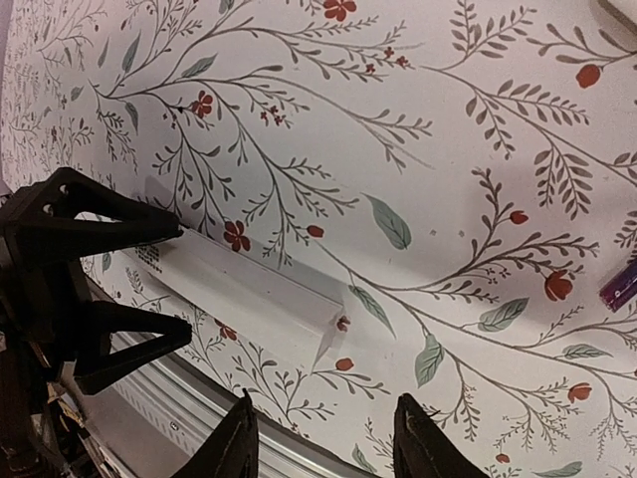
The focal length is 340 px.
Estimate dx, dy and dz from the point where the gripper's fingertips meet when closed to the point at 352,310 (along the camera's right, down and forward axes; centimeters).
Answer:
(1.4, -1.8, 6.2)

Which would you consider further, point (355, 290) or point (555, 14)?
point (355, 290)

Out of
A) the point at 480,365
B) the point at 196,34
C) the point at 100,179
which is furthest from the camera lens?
the point at 100,179

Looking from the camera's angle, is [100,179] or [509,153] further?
[100,179]

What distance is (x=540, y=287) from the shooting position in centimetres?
11.3

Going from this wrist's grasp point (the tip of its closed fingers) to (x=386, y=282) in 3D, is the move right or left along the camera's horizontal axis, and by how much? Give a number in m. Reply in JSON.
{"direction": "right", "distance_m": 0.027}

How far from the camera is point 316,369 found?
0.176m

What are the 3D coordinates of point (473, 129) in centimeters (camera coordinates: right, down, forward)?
(5.6, -3.9, 11.2)

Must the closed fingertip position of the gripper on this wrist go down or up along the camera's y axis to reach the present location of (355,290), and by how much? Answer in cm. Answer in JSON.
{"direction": "up", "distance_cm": 2.8}

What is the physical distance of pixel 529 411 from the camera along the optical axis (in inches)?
4.90

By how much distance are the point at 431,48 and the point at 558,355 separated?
134 millimetres

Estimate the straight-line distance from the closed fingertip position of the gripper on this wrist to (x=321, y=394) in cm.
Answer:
9.3

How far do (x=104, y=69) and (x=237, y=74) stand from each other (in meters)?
0.147

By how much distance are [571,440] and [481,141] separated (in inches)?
5.96

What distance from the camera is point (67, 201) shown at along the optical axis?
140 mm

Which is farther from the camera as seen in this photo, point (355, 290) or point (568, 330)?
point (355, 290)

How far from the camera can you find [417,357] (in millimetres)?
145

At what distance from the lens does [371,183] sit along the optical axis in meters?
0.135

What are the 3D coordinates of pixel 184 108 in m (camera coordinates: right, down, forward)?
(-0.077, -0.073, 0.173)

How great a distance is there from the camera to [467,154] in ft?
0.377

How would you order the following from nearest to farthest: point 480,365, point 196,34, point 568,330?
point 568,330, point 480,365, point 196,34

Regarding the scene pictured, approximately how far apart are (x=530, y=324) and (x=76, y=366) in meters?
0.233

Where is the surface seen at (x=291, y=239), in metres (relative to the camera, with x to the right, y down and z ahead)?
(-0.014, 0.001, 0.161)

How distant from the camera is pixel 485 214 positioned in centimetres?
11.7

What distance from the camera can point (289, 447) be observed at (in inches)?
8.27

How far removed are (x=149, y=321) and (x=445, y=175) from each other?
0.610ft

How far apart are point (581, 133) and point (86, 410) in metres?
0.781
